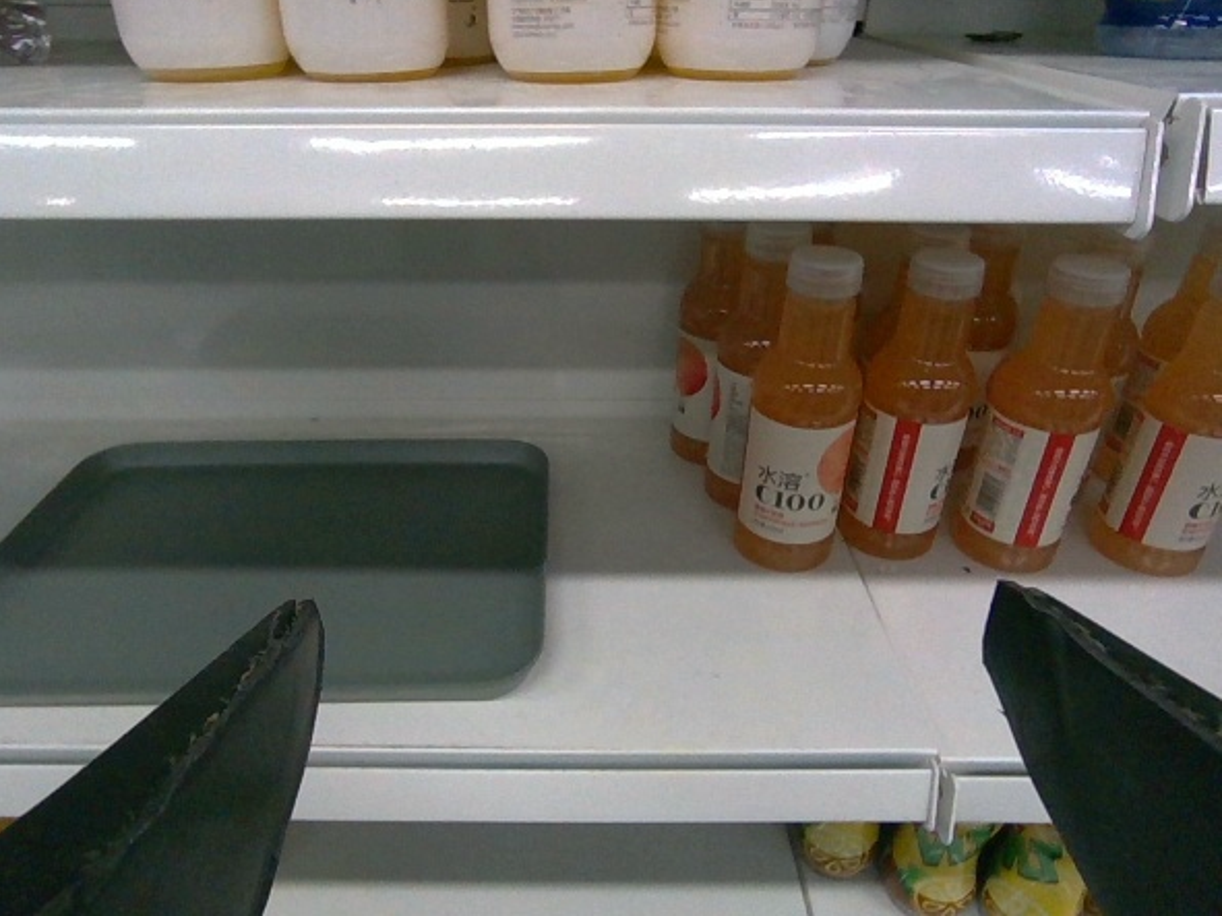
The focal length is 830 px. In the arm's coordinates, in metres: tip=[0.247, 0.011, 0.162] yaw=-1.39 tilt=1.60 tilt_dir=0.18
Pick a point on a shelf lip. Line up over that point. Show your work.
Shelf lip: at (520, 782)
Spot straight below the gripper: below the picture
Error right in the picture ≈ -0.036 m
Error up in the picture ≈ 0.186 m
Picture right, in the arm's axes = (cos(yaw), sin(yaw)) = (cos(-1.39), sin(-1.39)) = (0.180, -0.984)
Picture up, in the arm's axes = (-sin(yaw), cos(yaw)) = (0.984, 0.180)
Move = error right × picture right + error up × picture up = -0.036 × (0.180, -0.984) + 0.186 × (0.984, 0.180) = (0.177, 0.069) m
Goal = tip + move = (0.247, 0.011) + (0.177, 0.069) = (0.424, 0.080) m
Distance to move = √(0.177² + 0.069²) = 0.190 m
Lined up before the move (within 0.02 m)? 0.190 ≥ 0.02, so no
